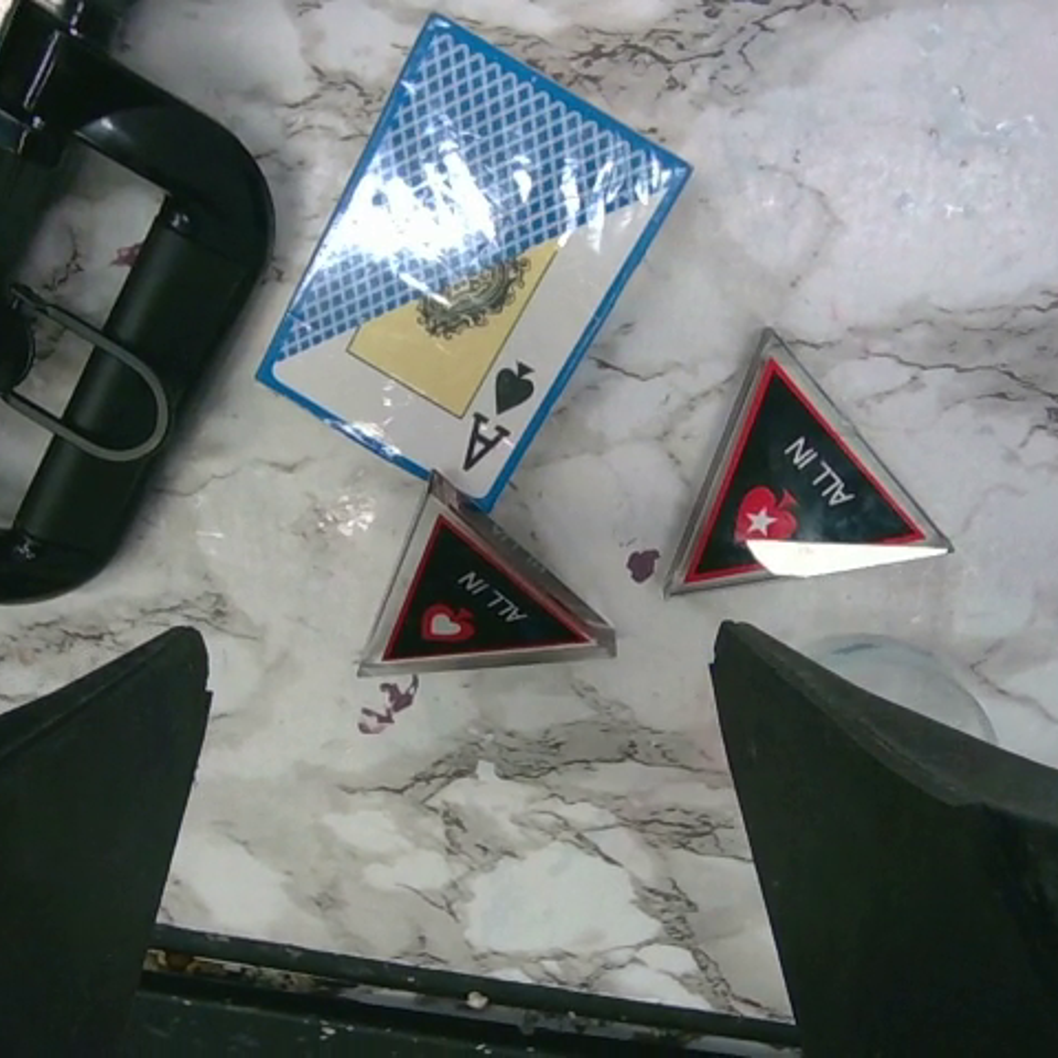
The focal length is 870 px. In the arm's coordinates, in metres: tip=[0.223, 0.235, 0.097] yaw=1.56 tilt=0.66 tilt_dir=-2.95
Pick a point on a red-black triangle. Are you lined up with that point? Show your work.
Red-black triangle: pixel (466, 607)
Going straight down, the gripper lands at: (510, 559)
Gap right in the image ~ -0.012 m
Gap up in the image ~ -0.013 m
Image right, in the arm's axes = (cos(yaw), sin(yaw)) = (cos(1.56), sin(1.56)) = (0.011, 1.000)
Image up, in the arm's axes = (-sin(yaw), cos(yaw)) = (-1.000, 0.011)
Move = gap right * image right + gap up * image up = -0.012 * (0.011, 1.000) + (-0.013) * (-1.000, 0.011) = (0.013, -0.012) m
Goal = tip + move = (0.223, 0.235) + (0.013, -0.012) = (0.236, 0.223) m
Distance to move = sqrt(0.013**2 + (-0.012)**2) = 0.018 m
Lined up (within 0.02 m)? 0.018 < 0.02, so yes
